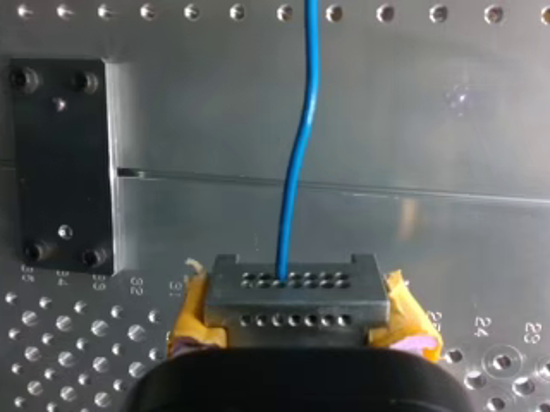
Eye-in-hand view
Operator: What distance separates the surface at (248, 266) from the surface at (236, 112)?
Robot: 106 mm
Operator: Measure how far the surface at (349, 150) and the surface at (169, 246) are from each other.
Robot: 96 mm
Operator: Please report the distance between the lens and the surface at (248, 266).
Robot: 136 mm
Operator: Can you measure the surface at (215, 96) to the surface at (2, 109)?
Robot: 106 mm
Operator: What's the camera depth reading for the surface at (215, 96)?
Robot: 226 mm
Operator: How far is the surface at (169, 246) from me, looking through this camera?
Robot: 244 mm
Operator: From where the camera is, is the surface at (349, 150) the more distant one compared to the surface at (2, 109)? True or false?
Robot: false
Operator: What's the camera depth reading for the surface at (236, 112)?
Robot: 225 mm
